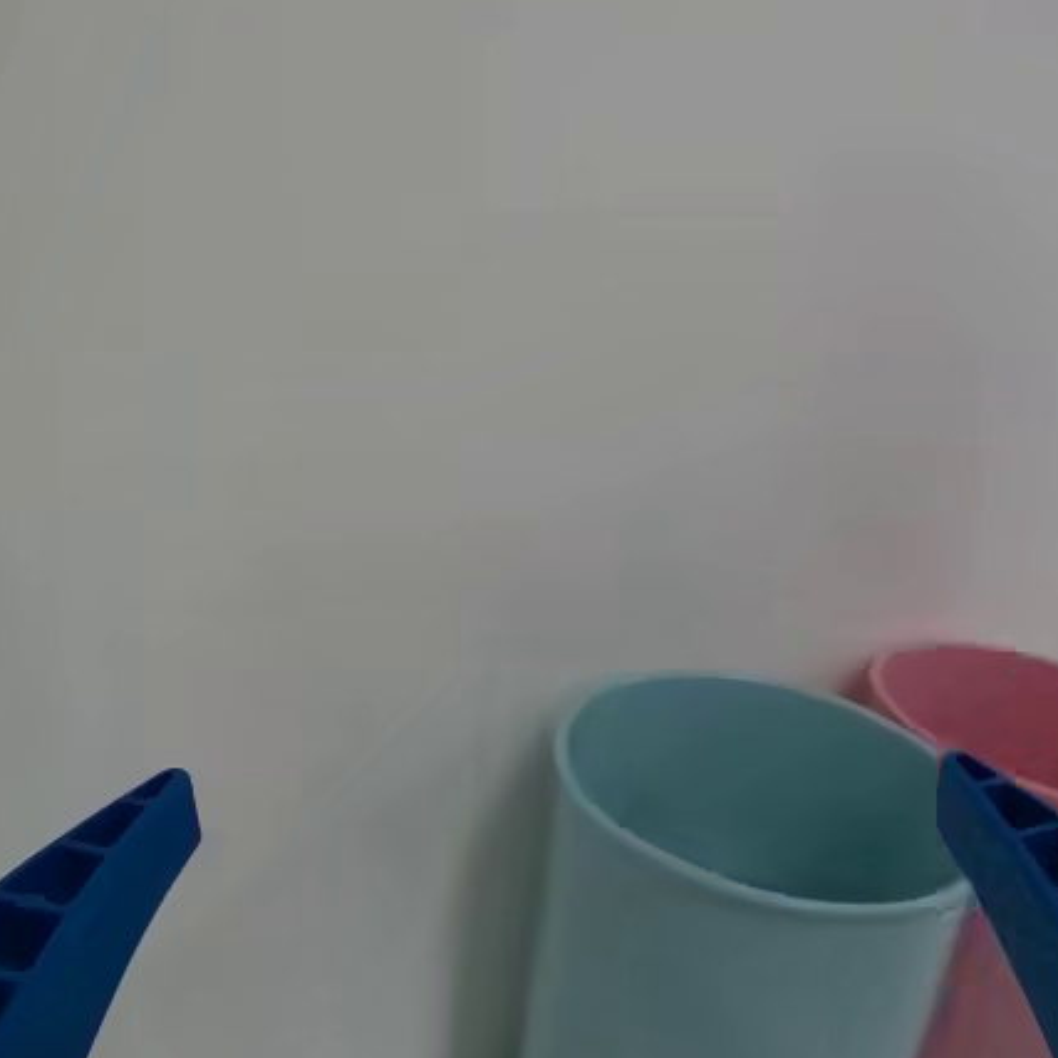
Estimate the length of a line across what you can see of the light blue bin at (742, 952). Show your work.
Real size ~ 14.3 cm
Edge pixels: (536, 979), (926, 1022)
Size in pixels = sqrt((926 - 536)**2 + (1022 - 979)**2) = 392 px
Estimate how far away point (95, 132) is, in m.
0.282
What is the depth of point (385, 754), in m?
0.386
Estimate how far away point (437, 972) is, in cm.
42.9
